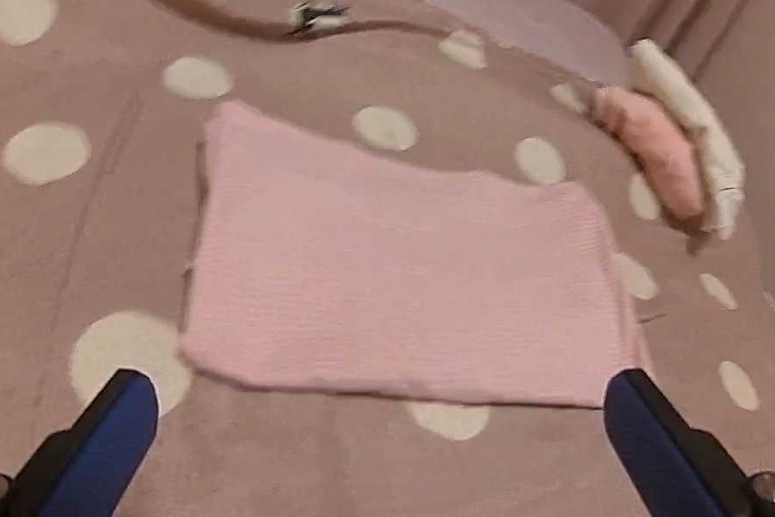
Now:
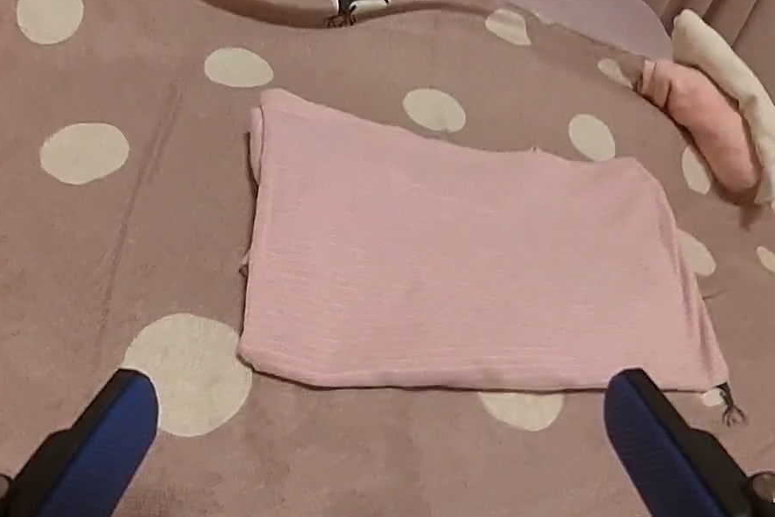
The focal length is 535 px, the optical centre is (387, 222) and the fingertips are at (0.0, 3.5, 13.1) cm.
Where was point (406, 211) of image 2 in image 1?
[348, 225]
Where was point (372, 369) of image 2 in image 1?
[306, 373]
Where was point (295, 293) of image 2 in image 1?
[236, 298]
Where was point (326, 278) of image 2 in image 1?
[266, 285]
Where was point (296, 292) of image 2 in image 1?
[237, 297]
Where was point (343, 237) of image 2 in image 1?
[285, 248]
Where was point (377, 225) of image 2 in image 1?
[319, 238]
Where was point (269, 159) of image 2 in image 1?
[220, 169]
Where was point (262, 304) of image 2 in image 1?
[204, 306]
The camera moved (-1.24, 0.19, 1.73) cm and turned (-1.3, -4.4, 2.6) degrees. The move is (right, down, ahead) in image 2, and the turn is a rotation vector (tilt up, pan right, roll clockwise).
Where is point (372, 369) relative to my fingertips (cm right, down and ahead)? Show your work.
Match in image 1: (306, 373)
Lens distortion: too large to triangulate
Estimated depth ~ 27.9 cm
Right of the camera ~ -0.8 cm
Down from the camera ~ 7.9 cm
Offset = (right, down, depth) - fingertips = (-0.8, 7.9, 27.9) - (0.0, 3.5, 13.1) = (-0.8, 4.4, 14.8) cm
Would closing now pinch that exact spot? no
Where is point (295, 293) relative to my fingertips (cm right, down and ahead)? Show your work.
Match in image 1: (236, 298)
Lens distortion: too large to triangulate
Estimated depth ~ 28.9 cm
Right of the camera = (x - centre x) * depth / focal length = (295 - 387) * 28.9 / 535 = -5.0 cm
Down from the camera = (y - centre y) * depth / focal length = (293 - 222) * 28.9 / 535 = 3.8 cm
Offset = (right, down, depth) - fingertips = (-5.0, 3.8, 28.9) - (0.0, 3.5, 13.1) = (-5.0, 0.3, 15.8) cm
Would closing now pinch that exact spot? no
